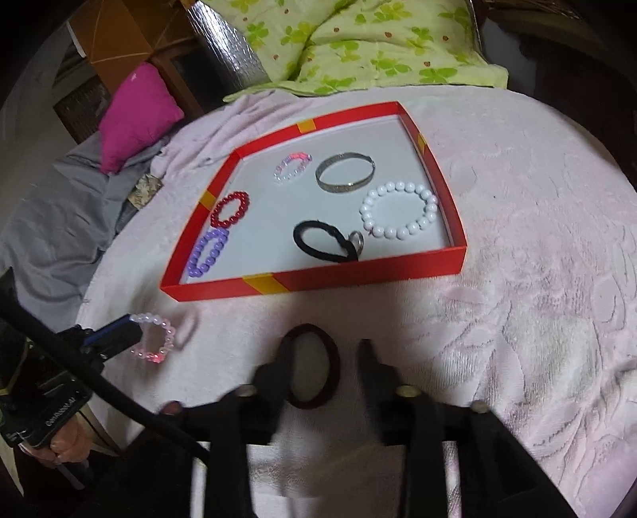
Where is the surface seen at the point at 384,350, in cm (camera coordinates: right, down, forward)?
(3.7, 4.2, 14.1)

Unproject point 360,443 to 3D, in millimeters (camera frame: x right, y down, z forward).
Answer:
(21, 92, 116)

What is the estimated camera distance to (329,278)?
163 millimetres

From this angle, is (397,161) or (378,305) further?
(397,161)

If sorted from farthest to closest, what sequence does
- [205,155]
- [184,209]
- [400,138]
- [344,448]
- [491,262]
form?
1. [205,155]
2. [184,209]
3. [400,138]
4. [491,262]
5. [344,448]

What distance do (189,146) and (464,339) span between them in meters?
0.684

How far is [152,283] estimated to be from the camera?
0.277m

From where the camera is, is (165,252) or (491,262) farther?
(165,252)

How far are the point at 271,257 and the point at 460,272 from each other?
153 millimetres

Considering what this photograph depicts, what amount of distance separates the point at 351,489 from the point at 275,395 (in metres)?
0.088

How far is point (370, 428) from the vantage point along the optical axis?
119mm

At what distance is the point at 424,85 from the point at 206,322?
59.3cm

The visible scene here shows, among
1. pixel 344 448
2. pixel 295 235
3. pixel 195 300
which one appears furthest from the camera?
pixel 195 300

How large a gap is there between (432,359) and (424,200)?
13.2 centimetres

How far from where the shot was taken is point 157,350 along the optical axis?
0.208 metres

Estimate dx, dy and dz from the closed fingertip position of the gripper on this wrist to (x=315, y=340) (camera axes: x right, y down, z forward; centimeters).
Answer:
(-0.6, 0.3, 3.0)

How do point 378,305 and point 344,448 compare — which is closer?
point 344,448

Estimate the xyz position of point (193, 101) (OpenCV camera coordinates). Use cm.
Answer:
(-50.7, -70.2, 66.8)

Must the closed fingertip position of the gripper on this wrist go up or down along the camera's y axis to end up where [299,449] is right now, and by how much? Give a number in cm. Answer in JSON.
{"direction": "down", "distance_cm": 6.6}

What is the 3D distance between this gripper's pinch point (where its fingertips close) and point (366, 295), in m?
0.052

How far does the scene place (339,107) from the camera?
399 millimetres

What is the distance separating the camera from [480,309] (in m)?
0.132

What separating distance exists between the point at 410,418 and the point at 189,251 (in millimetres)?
270

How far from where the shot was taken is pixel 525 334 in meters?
0.113

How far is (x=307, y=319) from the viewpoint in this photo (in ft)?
0.555

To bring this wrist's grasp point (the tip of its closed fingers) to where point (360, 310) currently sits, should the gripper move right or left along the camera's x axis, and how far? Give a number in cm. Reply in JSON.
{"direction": "right", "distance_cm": 2.4}

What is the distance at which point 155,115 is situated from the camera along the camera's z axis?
1.718ft
